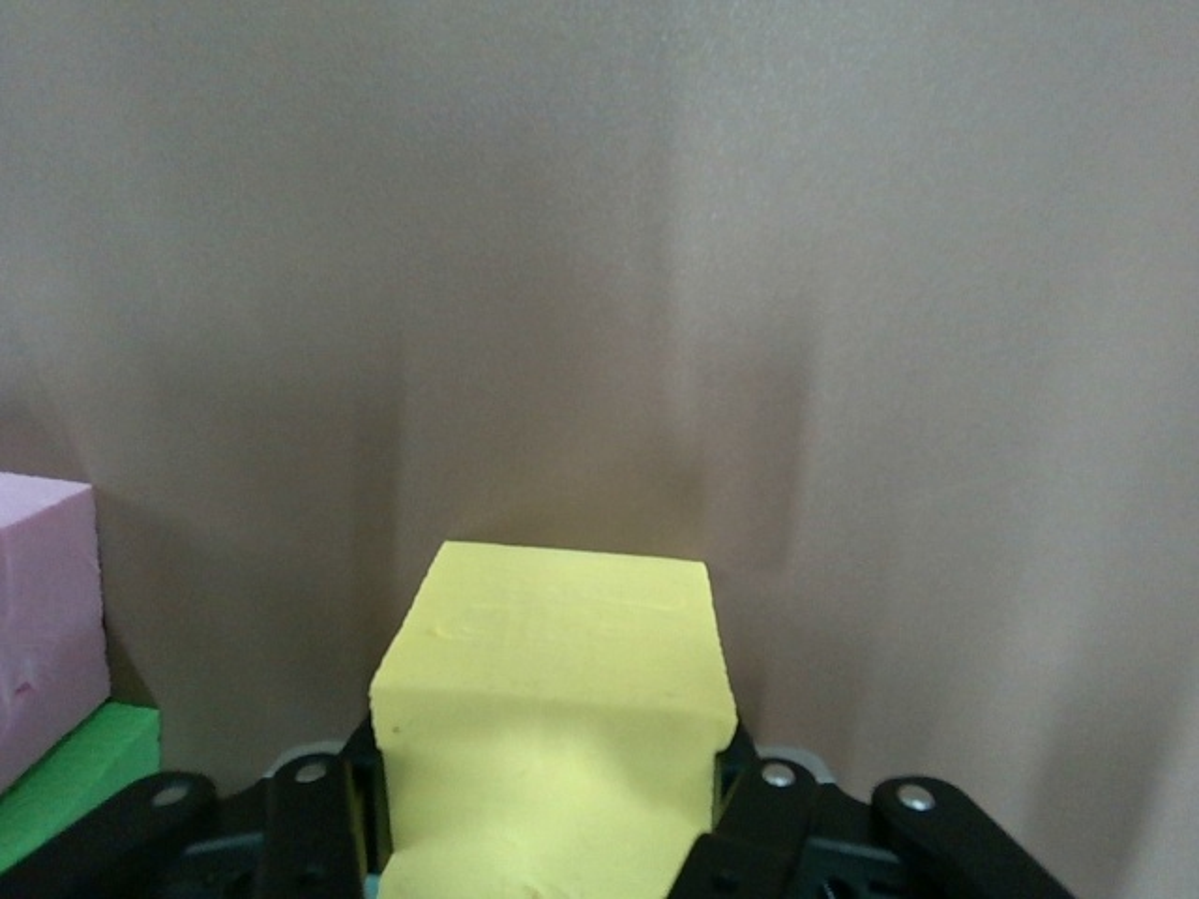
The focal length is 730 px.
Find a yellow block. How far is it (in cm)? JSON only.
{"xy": [551, 701], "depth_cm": 11.5}
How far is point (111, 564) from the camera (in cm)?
17.6
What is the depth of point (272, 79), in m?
0.143
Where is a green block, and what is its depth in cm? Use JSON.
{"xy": [109, 750], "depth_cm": 17.5}
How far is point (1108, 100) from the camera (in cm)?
14.1
